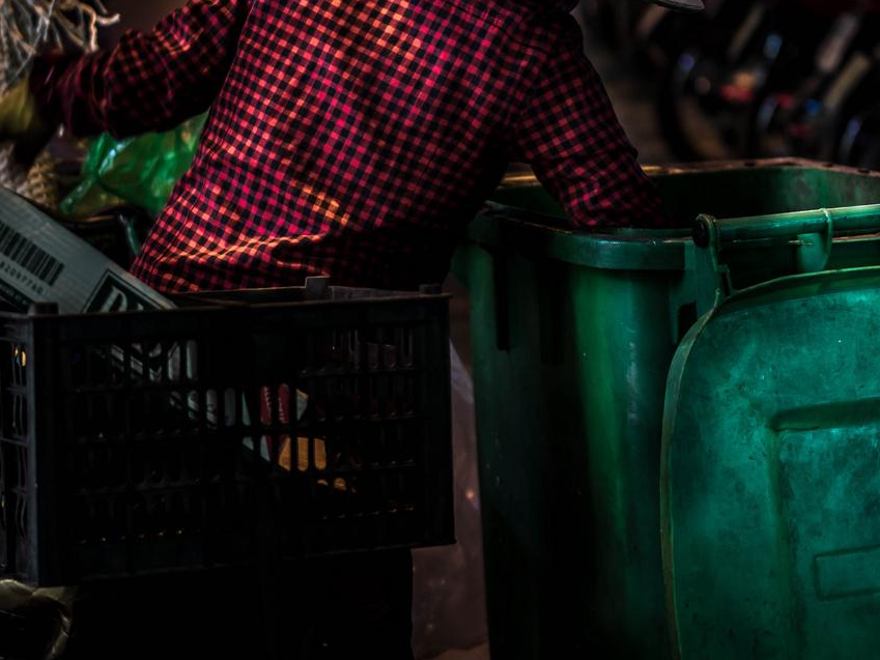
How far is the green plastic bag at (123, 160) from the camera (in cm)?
318.4
